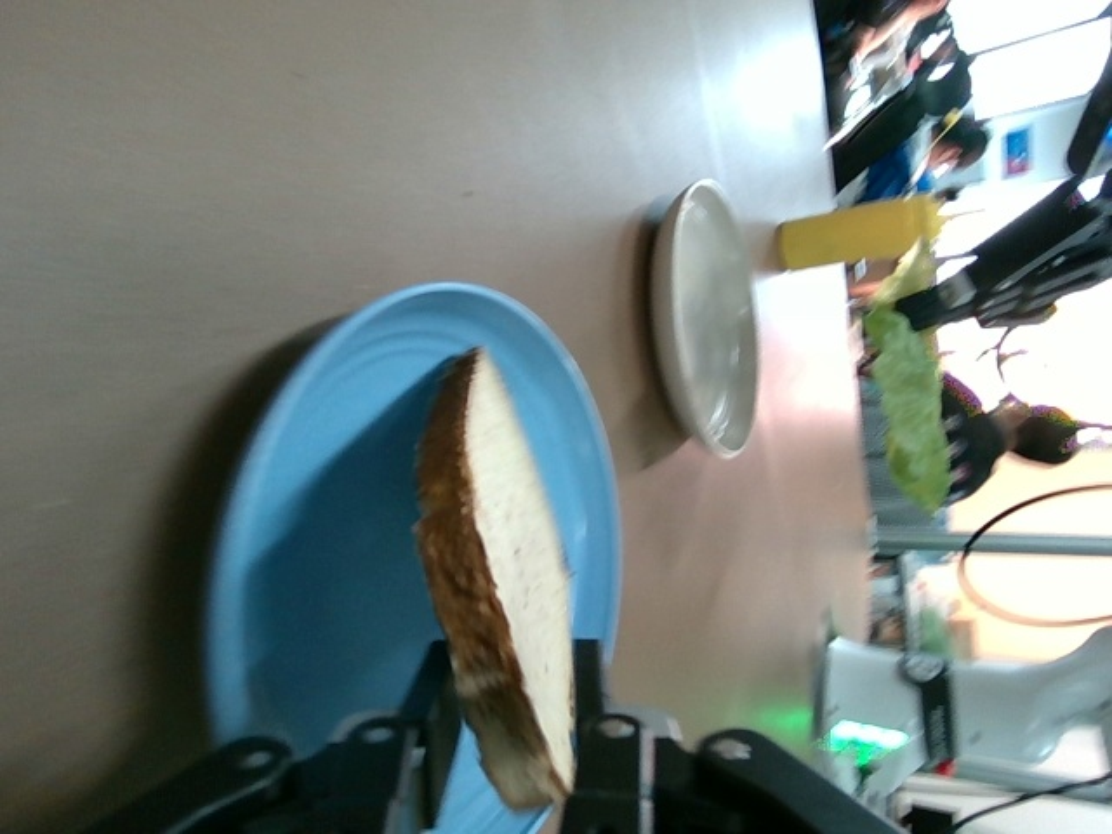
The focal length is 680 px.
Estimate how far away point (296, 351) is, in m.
0.205
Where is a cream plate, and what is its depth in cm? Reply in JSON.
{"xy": [704, 317], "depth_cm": 52.6}
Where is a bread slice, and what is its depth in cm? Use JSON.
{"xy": [489, 537], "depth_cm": 15.4}
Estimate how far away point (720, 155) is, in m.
0.620
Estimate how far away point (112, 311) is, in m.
0.160
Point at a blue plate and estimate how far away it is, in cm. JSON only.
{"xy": [322, 624], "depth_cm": 19.8}
